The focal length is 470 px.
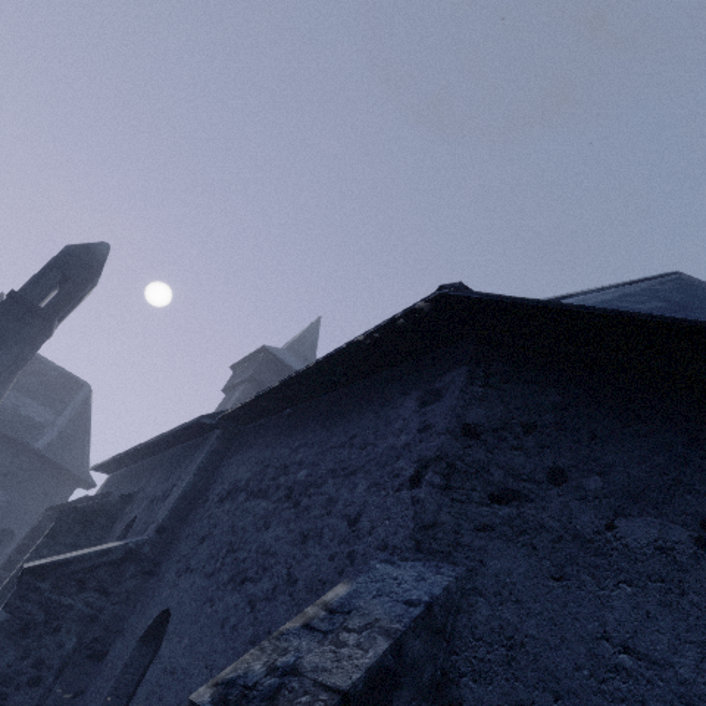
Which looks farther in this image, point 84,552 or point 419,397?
point 84,552

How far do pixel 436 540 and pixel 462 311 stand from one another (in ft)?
6.30

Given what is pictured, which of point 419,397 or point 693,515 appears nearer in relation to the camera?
point 693,515

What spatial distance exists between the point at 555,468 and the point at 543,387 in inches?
29.5

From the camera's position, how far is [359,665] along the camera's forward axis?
2.23 metres

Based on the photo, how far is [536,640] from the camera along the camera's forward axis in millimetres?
2759

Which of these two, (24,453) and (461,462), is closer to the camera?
(461,462)

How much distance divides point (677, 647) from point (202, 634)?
444 centimetres

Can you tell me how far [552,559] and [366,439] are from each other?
2.23 metres

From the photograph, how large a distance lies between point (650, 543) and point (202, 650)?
4.32 metres

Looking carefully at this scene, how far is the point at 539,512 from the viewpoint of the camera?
324 cm

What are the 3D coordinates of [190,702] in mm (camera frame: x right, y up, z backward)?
(-763, -1664, -2193)

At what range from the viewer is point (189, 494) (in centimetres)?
821

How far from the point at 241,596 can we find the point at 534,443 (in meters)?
3.37

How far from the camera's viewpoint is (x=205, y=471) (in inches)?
333

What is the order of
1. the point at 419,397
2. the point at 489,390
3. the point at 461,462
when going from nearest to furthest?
the point at 461,462 → the point at 489,390 → the point at 419,397

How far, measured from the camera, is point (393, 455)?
424 cm

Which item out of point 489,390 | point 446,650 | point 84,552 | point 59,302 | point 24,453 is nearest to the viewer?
point 446,650

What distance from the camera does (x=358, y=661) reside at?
2.27 meters

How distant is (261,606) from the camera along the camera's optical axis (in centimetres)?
438

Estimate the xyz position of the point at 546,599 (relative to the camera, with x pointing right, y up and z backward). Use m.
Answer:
(1.26, -1.61, -2.89)

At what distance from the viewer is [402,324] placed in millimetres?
4481

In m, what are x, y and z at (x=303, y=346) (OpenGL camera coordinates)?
(-2.62, 0.25, -26.47)
